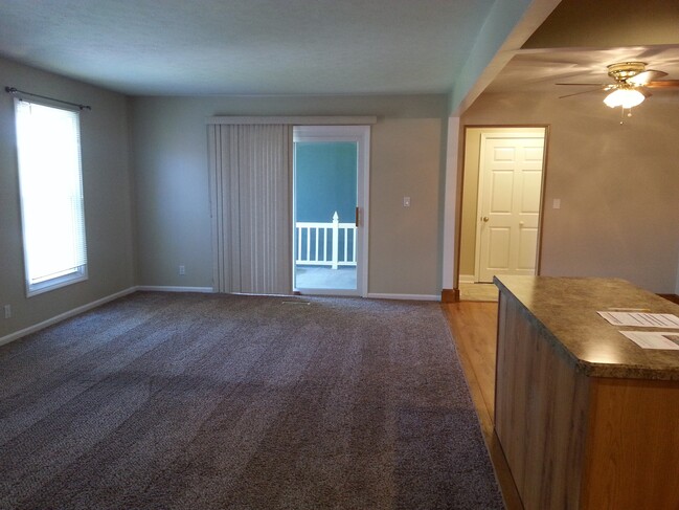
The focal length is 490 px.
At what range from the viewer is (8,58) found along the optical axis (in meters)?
3.97

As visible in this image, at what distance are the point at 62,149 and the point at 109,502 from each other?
3.77 metres

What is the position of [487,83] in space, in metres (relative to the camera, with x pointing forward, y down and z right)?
(3.42, -1.19, 1.03)

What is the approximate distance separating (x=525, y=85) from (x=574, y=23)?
2111 mm

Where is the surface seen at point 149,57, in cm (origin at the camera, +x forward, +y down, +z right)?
(391, -157, -152)

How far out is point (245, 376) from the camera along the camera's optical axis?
3.41 metres

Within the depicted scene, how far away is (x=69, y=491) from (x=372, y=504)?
51.8 inches

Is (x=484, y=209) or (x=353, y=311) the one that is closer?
(x=353, y=311)

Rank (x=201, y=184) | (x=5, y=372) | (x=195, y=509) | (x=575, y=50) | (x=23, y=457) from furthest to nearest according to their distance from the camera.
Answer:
1. (x=201, y=184)
2. (x=5, y=372)
3. (x=575, y=50)
4. (x=23, y=457)
5. (x=195, y=509)

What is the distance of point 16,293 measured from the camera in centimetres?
421

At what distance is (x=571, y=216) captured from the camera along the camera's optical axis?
17.9 feet

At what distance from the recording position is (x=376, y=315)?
503cm

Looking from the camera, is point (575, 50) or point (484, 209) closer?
point (575, 50)

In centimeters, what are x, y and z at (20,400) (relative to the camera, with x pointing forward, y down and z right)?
(301, 89, -196)

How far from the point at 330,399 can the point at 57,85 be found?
12.8 ft

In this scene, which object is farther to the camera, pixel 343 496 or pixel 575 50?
pixel 575 50

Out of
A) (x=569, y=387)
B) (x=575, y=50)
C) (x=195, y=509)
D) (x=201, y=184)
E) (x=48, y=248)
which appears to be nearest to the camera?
(x=569, y=387)

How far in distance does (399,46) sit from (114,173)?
12.0ft

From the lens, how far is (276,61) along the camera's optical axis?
4012 millimetres

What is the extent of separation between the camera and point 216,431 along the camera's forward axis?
2.65m

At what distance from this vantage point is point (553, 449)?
65.6 inches

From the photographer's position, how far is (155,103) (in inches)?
229

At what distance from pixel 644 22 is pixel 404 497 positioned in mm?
2849
